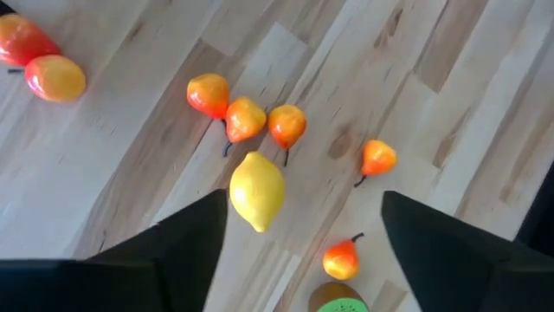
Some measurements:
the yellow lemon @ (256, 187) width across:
4.6 centimetres.
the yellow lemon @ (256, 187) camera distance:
20.8 centimetres.
